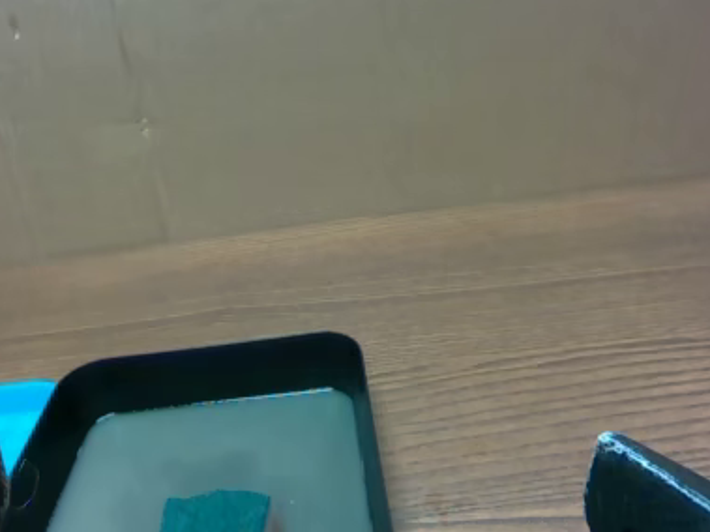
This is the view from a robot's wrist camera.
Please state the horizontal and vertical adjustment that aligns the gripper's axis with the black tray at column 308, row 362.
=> You'd move 0.8 cm to the right and 15.5 cm down.
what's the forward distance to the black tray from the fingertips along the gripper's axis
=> The black tray: 24.2 cm.
